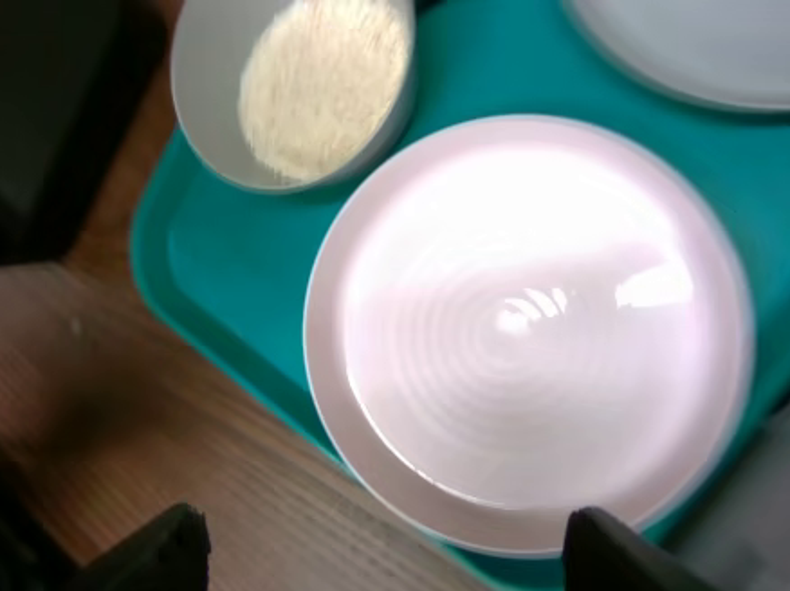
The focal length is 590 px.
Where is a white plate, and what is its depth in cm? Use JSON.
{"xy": [527, 305], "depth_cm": 26.2}
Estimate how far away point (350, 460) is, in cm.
27.6
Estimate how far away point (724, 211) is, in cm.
23.7
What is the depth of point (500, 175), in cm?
25.7
